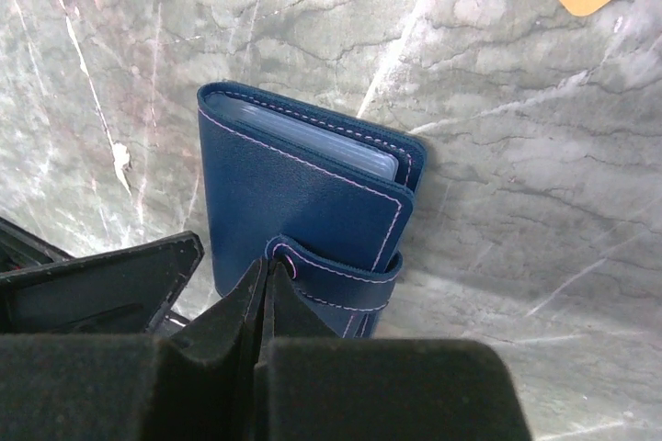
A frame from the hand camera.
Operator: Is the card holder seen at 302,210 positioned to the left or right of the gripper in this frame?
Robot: right
